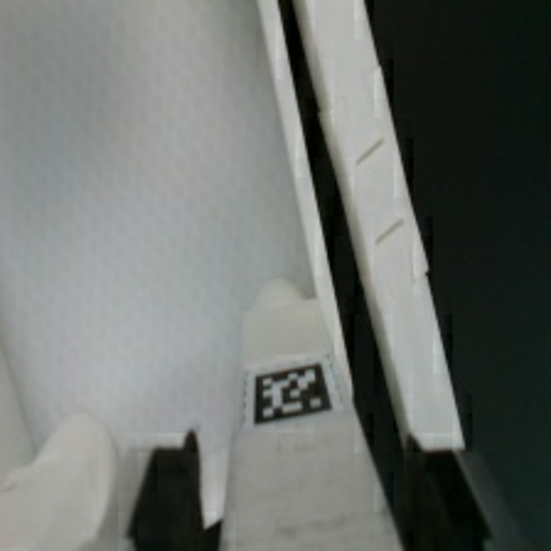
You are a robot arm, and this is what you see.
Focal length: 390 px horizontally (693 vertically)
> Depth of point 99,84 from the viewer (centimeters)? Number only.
16.6
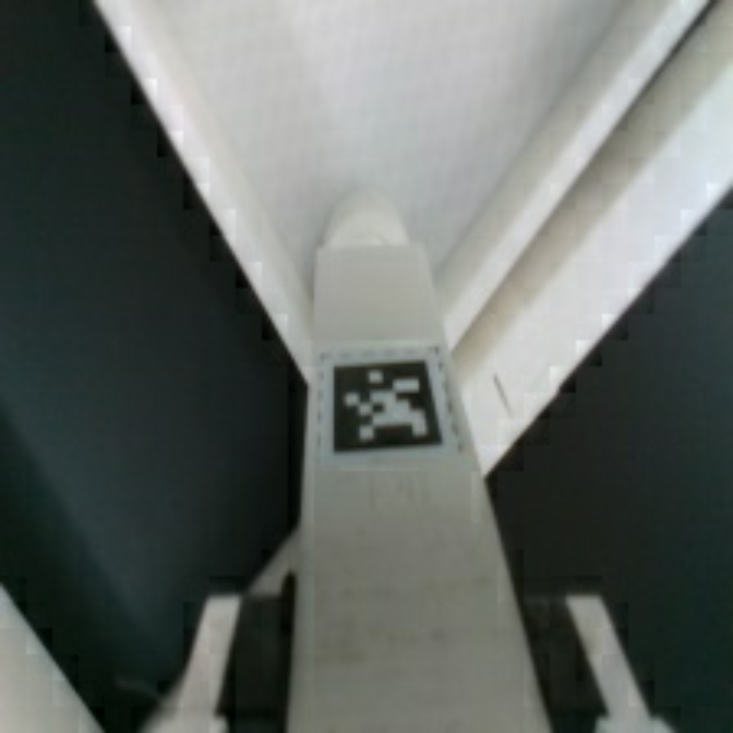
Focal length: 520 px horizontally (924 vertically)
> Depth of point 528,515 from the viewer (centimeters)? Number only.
21.7
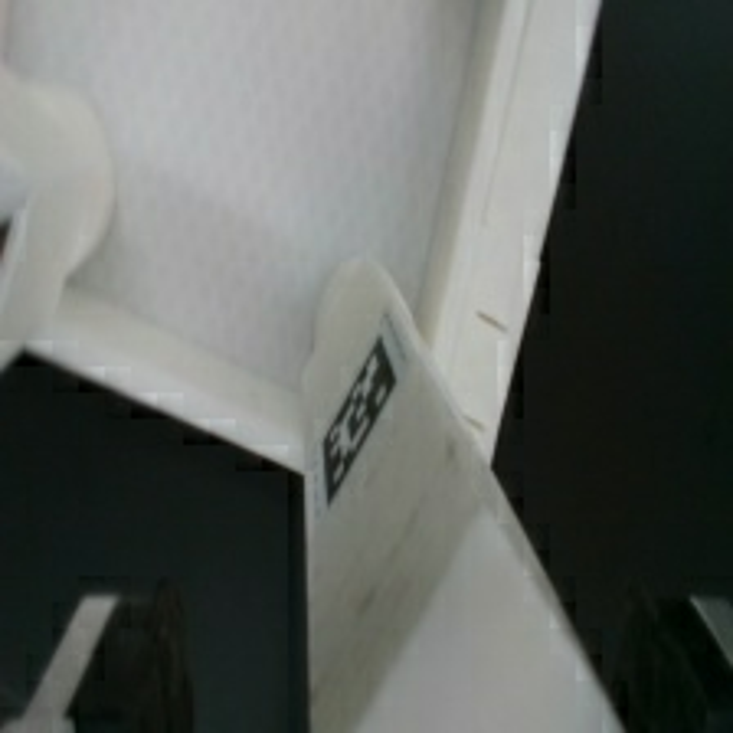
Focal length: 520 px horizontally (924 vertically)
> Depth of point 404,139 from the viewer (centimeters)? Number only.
18.2
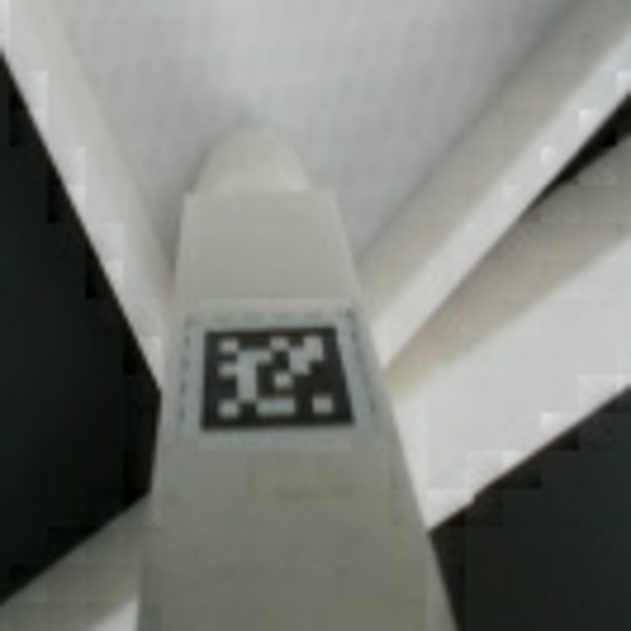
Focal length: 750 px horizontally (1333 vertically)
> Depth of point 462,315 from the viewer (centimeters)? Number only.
18.2
